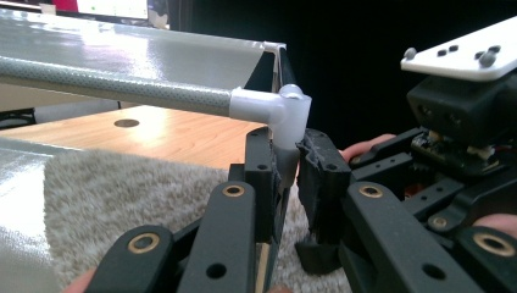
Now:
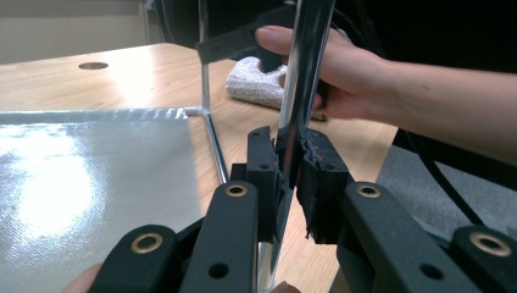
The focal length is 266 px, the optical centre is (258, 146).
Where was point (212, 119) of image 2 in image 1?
hidden
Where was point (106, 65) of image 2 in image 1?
[137, 122]
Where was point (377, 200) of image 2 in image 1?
on the gripper
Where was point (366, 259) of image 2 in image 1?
on the gripper
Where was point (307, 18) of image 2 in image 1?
moved
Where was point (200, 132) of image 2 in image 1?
hidden
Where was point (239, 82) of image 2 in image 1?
hidden
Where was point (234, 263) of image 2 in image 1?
on the gripper
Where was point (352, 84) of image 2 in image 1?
hidden
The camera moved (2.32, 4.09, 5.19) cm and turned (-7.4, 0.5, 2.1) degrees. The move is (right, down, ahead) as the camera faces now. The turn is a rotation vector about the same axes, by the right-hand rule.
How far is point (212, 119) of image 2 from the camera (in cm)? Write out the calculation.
Match in image 1: hidden, so can't triangulate
Depth ≈ 35.4 cm
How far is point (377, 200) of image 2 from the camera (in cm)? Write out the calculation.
Match in image 1: it moves with the camera, so can't triangulate
Depth ≈ 6.9 cm
